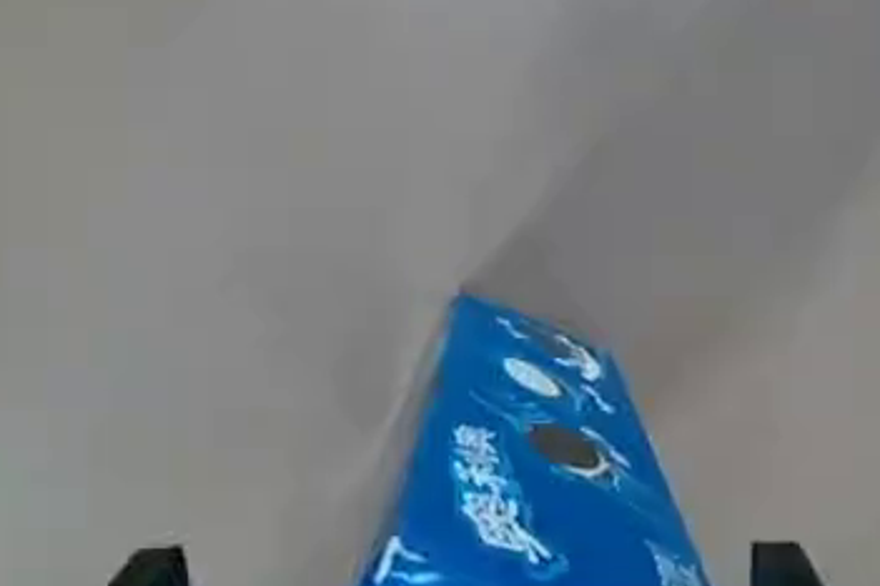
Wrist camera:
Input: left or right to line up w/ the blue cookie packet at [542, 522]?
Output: Right.
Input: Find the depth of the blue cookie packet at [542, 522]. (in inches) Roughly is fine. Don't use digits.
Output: Six inches.
